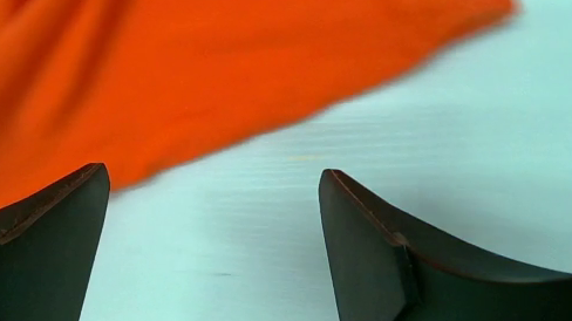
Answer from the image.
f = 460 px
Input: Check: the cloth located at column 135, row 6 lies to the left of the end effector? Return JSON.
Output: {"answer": true}
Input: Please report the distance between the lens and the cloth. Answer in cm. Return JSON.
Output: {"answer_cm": 26.9}
